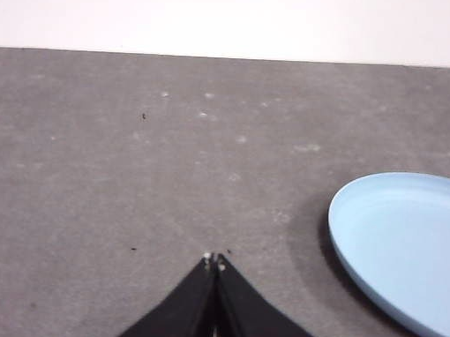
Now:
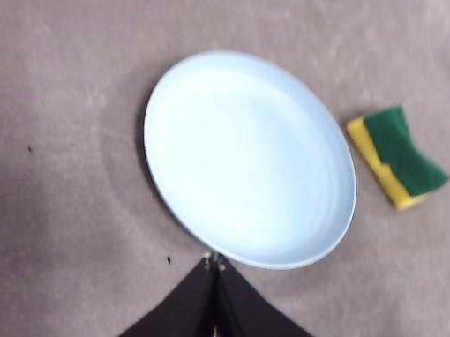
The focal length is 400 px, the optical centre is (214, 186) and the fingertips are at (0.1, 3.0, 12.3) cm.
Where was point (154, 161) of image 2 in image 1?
[344, 262]
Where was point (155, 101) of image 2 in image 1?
[336, 212]
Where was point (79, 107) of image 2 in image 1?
[267, 223]
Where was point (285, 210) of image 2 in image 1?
out of view
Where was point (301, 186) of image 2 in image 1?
out of view
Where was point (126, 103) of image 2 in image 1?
[308, 220]
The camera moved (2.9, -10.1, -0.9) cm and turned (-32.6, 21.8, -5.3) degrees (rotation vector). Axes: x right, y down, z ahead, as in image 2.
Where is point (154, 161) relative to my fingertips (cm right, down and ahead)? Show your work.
Same point in image 1: (344, 262)
Lens distortion: small
With the camera's turn undone = (344, 262) rotated by (32.6, -21.8, 5.3) degrees = (190, 30)
Parallax in y = 30 - 161 = -131 px
Pixels from centre = 30 - 186 = -156 px
Depth = (focal length * move down - pixels from centre * move ahead) / parallax = (400 * (-10.1) - (-156) * (-0.9)) / (-131) = (-4040 - 140.4) / (-131) = -4180.4 / (-131) = 31.9 cm
Right of the camera = (x - centre x) * depth / focal length = (154 - 214) * 31.9 / 400 = -4.8 cm
Down from the camera = (y - centre y) * depth / focal length = (161 - 186) * 31.9 / 400 = -2.0 cm
Offset = (right, down, depth) - fingertips = (-4.8, -2.0, 31.9) - (0.1, 3.0, 12.3) = (-4.9, -5.0, 19.6) cm
Between the fingers? no
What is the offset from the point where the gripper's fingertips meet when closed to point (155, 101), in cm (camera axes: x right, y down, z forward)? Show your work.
Same point in image 1: (336, 212)
Lens distortion: small
With the camera's turn undone = (336, 212) rotated by (32.6, -21.8, 5.3) degrees = (190, -28)
Parallax in y = -28 - 101 = -129 px
Pixels from centre = -28 - 186 = -214 px
Depth = (focal length * move down - pixels from centre * move ahead) / parallax = (400 * (-10.1) - (-214) * (-0.9)) / (-129) = (-4040 - 192.6) / (-129) = -4232.6 / (-129) = 32.8 cm
Right of the camera = (x - centre x) * depth / focal length = (155 - 214) * 32.8 / 400 = -4.8 cm
Down from the camera = (y - centre y) * depth / focal length = (101 - 186) * 32.8 / 400 = -7.0 cm
Offset = (right, down, depth) - fingertips = (-4.8, -7.0, 32.8) - (0.1, 3.0, 12.3) = (-4.9, -10.0, 20.5) cm
Between the fingers? no
